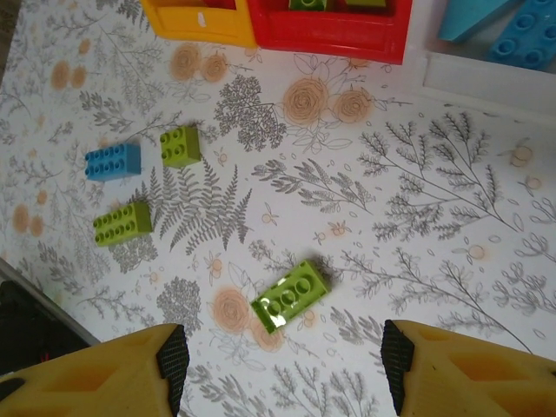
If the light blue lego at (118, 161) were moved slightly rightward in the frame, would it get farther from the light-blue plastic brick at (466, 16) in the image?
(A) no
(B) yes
A
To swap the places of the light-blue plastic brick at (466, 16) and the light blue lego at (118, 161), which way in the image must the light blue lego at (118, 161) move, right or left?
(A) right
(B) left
A
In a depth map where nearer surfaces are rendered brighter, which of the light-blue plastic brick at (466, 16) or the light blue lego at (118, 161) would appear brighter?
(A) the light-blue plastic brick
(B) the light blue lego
A
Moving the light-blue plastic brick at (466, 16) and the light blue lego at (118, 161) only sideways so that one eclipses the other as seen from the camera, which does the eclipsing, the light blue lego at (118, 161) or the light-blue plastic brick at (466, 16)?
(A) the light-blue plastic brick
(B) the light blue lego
A
